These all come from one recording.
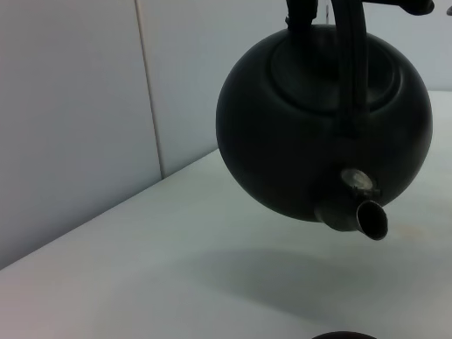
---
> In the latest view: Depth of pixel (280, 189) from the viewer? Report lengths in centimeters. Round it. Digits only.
26
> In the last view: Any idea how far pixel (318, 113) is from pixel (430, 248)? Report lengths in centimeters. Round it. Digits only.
18
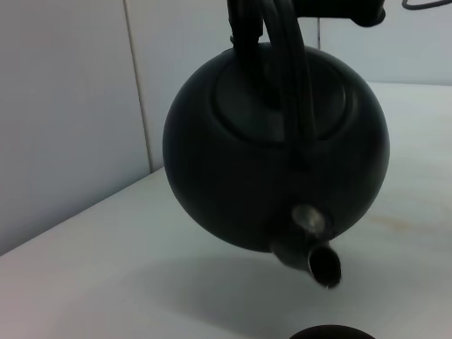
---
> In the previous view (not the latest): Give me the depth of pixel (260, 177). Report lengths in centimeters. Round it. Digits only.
27
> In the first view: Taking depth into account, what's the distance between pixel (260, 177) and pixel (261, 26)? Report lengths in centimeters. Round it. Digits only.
45
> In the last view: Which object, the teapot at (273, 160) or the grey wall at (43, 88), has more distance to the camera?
grey wall
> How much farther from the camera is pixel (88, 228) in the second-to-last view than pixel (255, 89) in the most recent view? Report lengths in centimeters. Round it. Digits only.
21
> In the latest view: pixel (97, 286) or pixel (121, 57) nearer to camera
pixel (97, 286)
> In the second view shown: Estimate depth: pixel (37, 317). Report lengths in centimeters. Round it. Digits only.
34
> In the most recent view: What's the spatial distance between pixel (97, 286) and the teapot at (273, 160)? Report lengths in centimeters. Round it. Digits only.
19
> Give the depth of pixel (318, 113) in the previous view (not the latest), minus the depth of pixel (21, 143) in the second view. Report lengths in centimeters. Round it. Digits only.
-18
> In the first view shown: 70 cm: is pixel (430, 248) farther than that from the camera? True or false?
false
